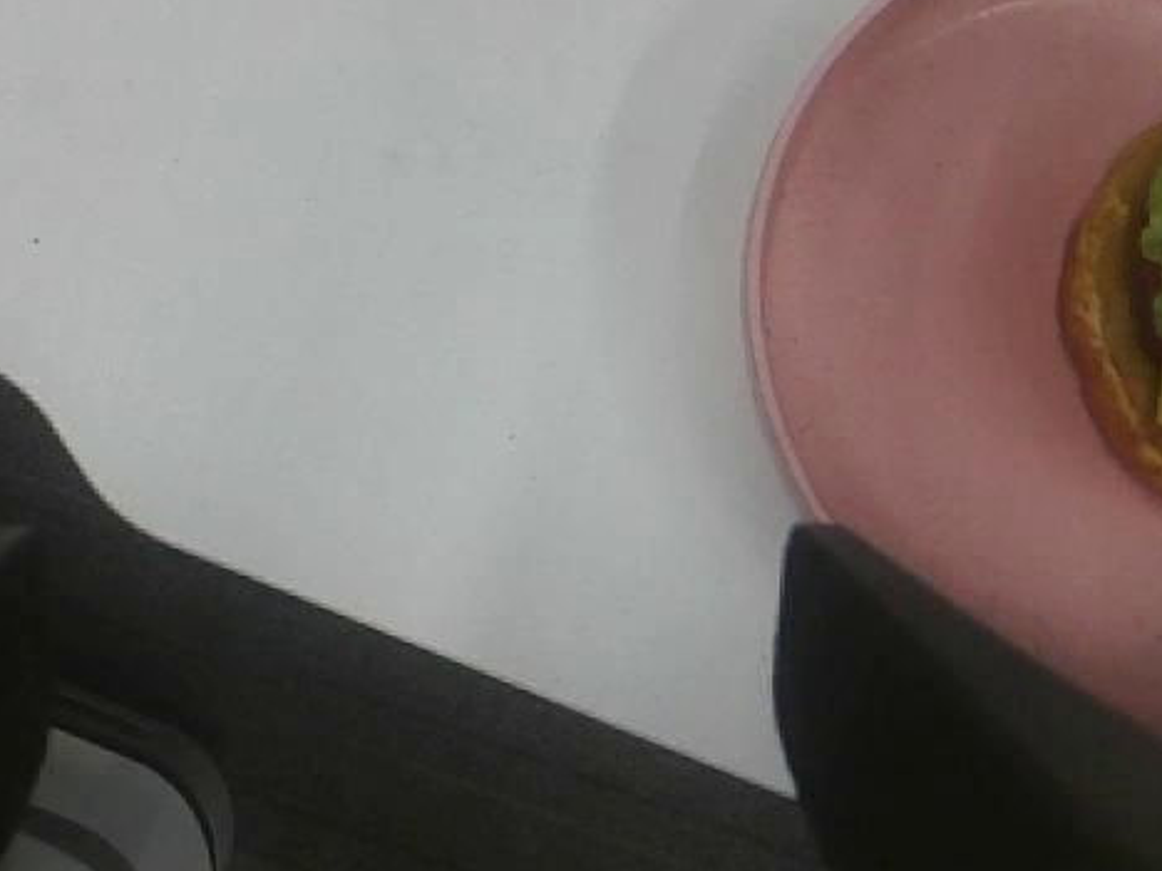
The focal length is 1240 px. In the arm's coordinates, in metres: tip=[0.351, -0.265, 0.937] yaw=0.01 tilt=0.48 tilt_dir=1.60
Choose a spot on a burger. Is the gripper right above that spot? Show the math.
Burger: pixel (1158, 318)
Going straight down, the gripper lands at: (406, 500)
Error right in the image ~ 0.160 m
Error up in the image ~ 0.042 m
Image right, in the arm's axes = (cos(yaw), sin(yaw)) = (cos(0.01), sin(0.01)) = (1.000, 0.010)
Image up, in the arm's axes = (-sin(yaw), cos(yaw)) = (-0.010, 1.000)
Move = error right * image right + error up * image up = 0.160 * (1.000, 0.010) + 0.042 * (-0.010, 1.000) = (0.160, 0.044) m
New position = tip + move = (0.351, -0.265) + (0.160, 0.044) = (0.511, -0.221) m
Length of the move = sqrt(0.160**2 + 0.044**2) = 0.166 m
Lined up (within 0.02 m)? 0.166 >= 0.02, so no
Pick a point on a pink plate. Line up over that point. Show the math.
Pink plate: pixel (914, 289)
Going straight down, the gripper lands at: (406, 500)
Error right in the image ~ 0.130 m
Error up in the image ~ 0.055 m
Image right, in the arm's axes = (cos(yaw), sin(yaw)) = (cos(0.01), sin(0.01)) = (1.000, 0.010)
Image up, in the arm's axes = (-sin(yaw), cos(yaw)) = (-0.010, 1.000)
Move = error right * image right + error up * image up = 0.130 * (1.000, 0.010) + 0.055 * (-0.010, 1.000) = (0.129, 0.056) m
New position = tip + move = (0.351, -0.265) + (0.129, 0.056) = (0.480, -0.209) m
Length of the move = sqrt(0.129**2 + 0.056**2) = 0.141 m
Lined up before moving (within 0.02 m)? 0.141 >= 0.02, so no
